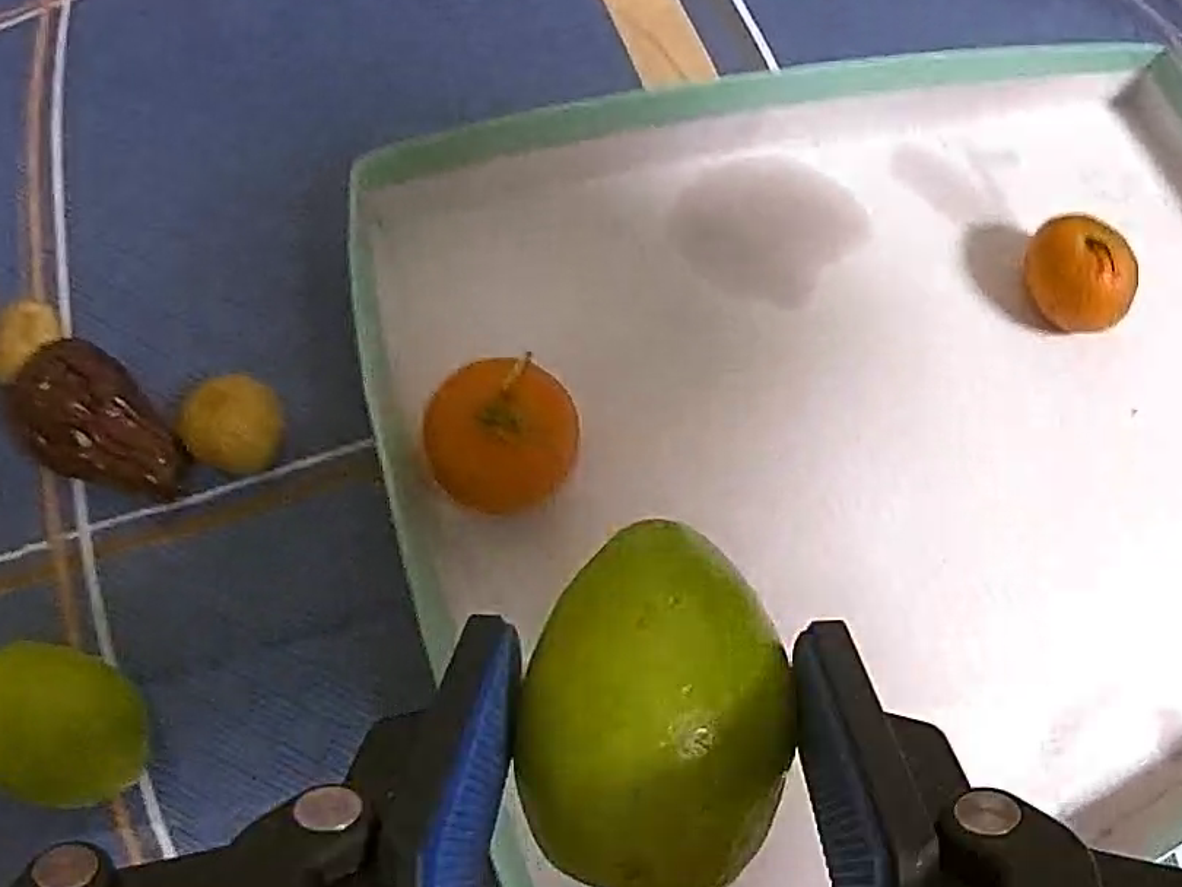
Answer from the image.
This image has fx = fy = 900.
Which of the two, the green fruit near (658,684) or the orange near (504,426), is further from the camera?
orange
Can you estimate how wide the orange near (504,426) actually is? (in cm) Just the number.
3.5
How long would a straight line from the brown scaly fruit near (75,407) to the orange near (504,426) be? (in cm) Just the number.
10.9
